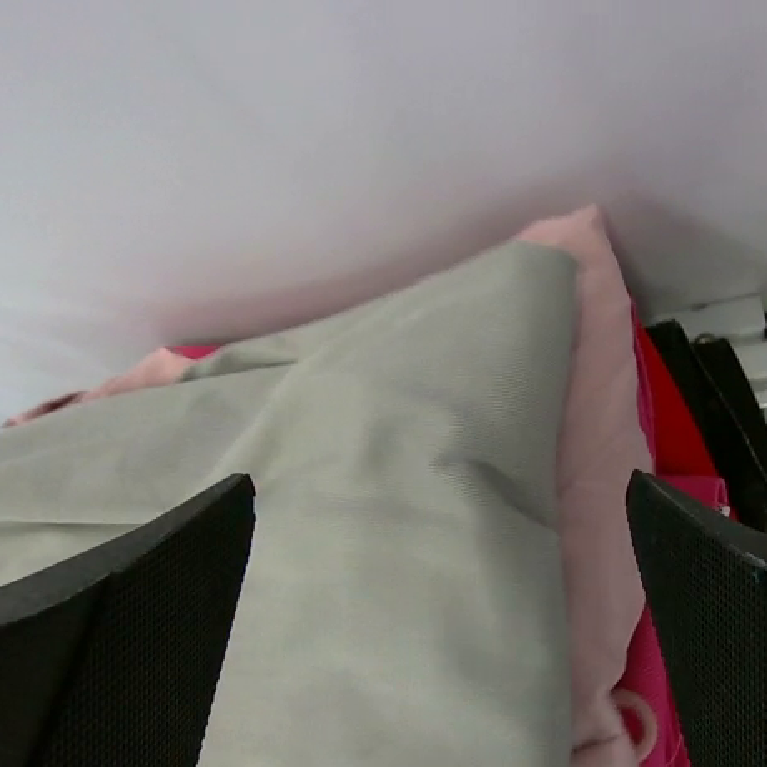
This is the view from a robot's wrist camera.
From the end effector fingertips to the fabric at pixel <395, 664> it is 0.09 meters.
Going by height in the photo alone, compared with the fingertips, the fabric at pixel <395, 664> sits lower.
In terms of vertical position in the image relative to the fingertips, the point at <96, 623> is further down.
